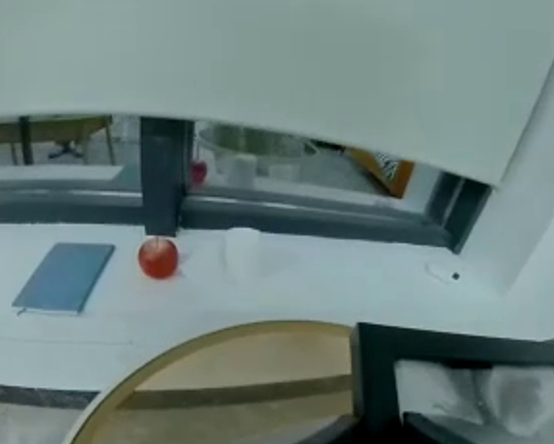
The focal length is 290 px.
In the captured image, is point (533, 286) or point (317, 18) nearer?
point (317, 18)

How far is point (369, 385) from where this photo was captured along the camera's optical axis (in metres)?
0.103

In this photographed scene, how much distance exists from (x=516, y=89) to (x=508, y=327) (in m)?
0.773

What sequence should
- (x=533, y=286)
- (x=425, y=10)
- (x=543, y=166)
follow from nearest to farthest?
(x=425, y=10)
(x=543, y=166)
(x=533, y=286)

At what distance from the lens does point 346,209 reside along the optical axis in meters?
0.928

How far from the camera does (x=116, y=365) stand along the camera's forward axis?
23.71 inches

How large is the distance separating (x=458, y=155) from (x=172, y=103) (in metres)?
0.650

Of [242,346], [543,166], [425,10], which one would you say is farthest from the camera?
[543,166]

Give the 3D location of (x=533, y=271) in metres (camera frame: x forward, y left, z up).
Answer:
(0.615, -0.724, -0.119)

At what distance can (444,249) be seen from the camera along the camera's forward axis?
88.4 centimetres

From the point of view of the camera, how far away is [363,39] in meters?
0.530

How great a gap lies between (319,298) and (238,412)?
282 mm

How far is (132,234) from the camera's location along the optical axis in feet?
2.439

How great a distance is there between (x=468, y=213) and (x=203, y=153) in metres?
0.921

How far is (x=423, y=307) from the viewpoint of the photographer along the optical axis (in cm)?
62.1

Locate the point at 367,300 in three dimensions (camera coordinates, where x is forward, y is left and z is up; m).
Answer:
(0.628, -0.201, -0.178)

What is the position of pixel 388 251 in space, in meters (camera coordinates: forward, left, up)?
(0.826, -0.328, -0.084)

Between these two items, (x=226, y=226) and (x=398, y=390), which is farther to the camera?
(x=226, y=226)

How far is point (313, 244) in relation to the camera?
80.6 cm

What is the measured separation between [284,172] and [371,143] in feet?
1.809

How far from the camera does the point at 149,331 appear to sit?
559 millimetres

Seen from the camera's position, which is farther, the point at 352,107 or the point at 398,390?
the point at 352,107

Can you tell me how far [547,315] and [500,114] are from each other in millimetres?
808
